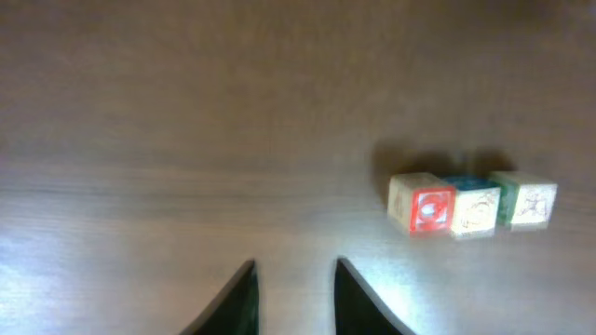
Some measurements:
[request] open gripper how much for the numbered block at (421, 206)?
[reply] 0.043 meters
